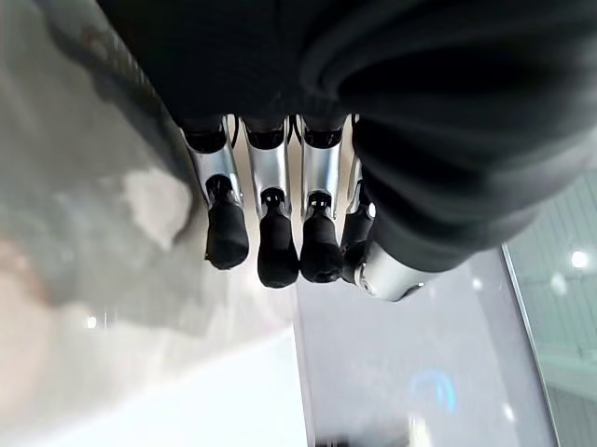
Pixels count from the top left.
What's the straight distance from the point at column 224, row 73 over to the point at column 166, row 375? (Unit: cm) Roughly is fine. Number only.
12
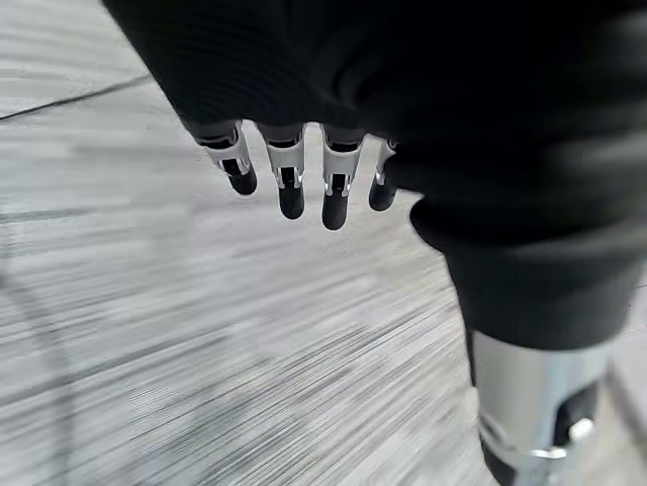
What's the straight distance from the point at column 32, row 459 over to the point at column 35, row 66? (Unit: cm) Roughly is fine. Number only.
63
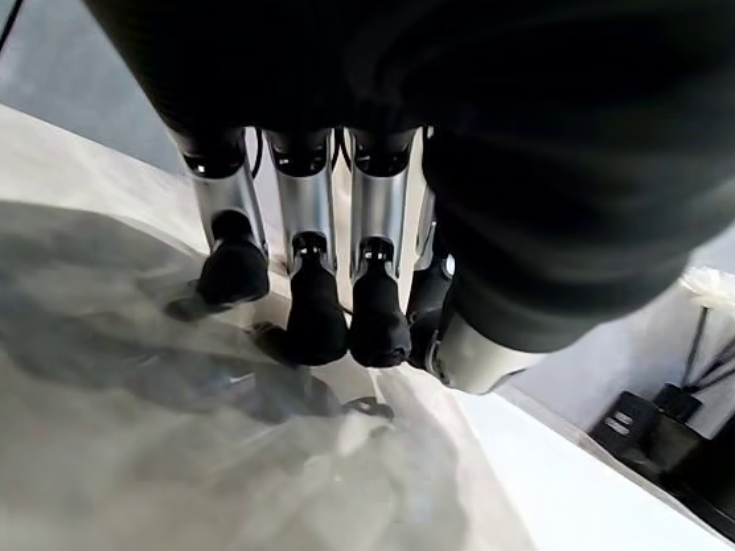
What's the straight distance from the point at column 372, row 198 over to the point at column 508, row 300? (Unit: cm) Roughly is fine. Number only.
7
